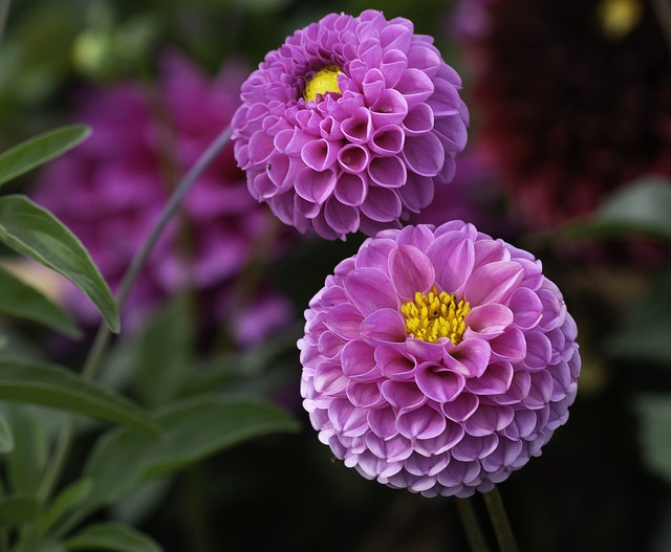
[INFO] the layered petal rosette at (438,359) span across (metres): 0.05
